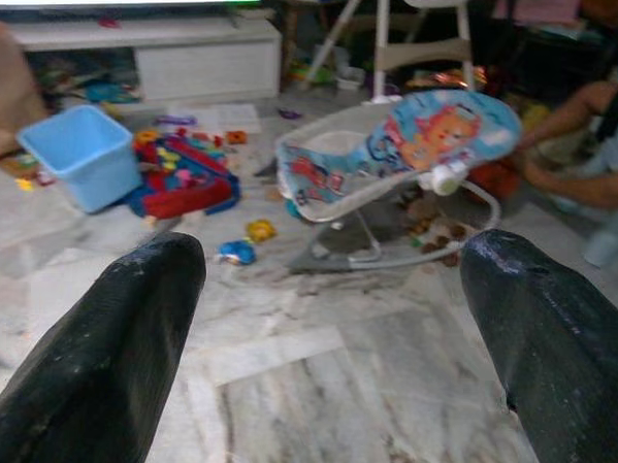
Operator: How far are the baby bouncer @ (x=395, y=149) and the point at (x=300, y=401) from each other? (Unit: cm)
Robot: About 74.8 centimeters apart.
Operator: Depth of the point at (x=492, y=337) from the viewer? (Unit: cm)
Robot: Its depth is about 8.5 centimeters.
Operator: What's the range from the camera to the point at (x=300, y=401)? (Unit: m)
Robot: Estimated at 0.881 meters.
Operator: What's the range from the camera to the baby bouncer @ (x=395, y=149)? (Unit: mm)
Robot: 1233 millimeters or so.
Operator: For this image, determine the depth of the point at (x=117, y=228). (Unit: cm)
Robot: Close to 117.3 centimeters.
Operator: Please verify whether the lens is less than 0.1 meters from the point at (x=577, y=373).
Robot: Yes.
